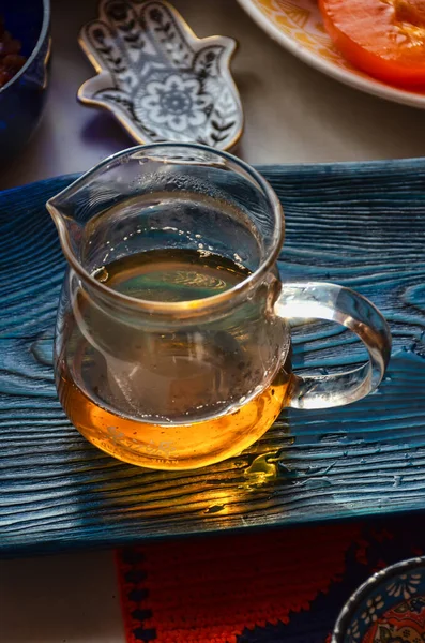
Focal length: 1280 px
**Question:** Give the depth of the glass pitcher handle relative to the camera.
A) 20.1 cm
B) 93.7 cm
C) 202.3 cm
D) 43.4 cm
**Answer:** D

